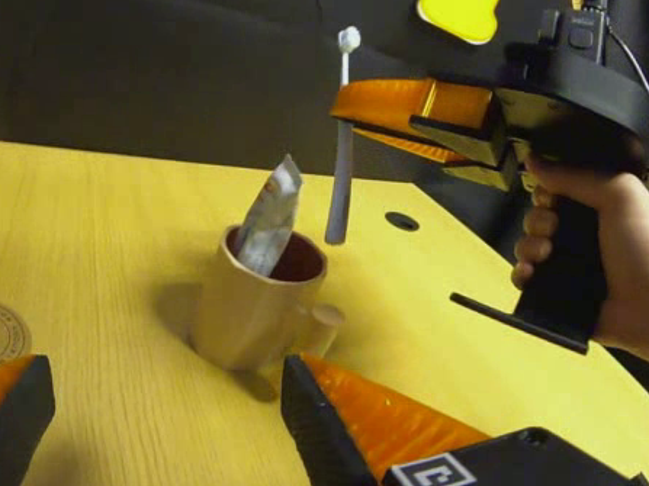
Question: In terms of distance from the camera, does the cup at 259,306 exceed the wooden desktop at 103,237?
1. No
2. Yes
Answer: 1

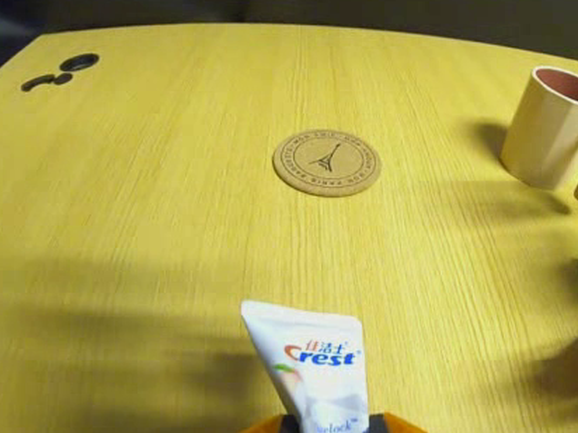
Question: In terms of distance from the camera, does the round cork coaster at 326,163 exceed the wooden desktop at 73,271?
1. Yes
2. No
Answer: 1

